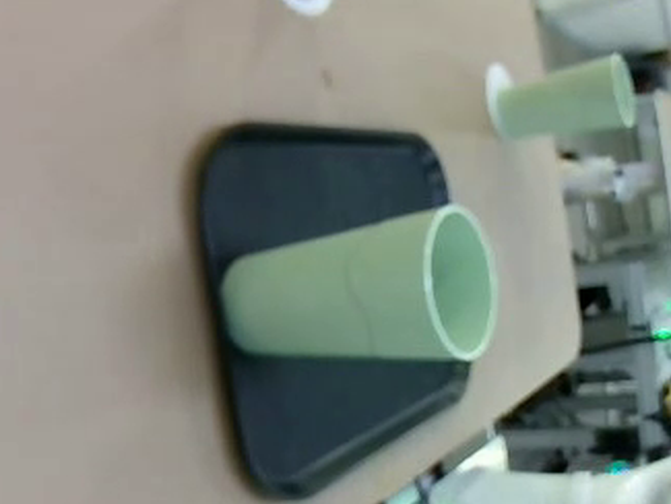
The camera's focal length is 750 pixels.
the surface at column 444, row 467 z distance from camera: 101.5 centimeters
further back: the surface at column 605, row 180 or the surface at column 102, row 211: the surface at column 605, row 180
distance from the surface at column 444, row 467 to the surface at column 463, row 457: 4.7 centimeters
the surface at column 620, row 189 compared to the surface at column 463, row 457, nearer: the surface at column 463, row 457
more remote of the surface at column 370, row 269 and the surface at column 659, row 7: the surface at column 659, row 7
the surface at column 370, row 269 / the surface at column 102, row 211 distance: 15.6 centimeters
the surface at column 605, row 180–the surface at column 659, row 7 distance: 171.7 centimeters
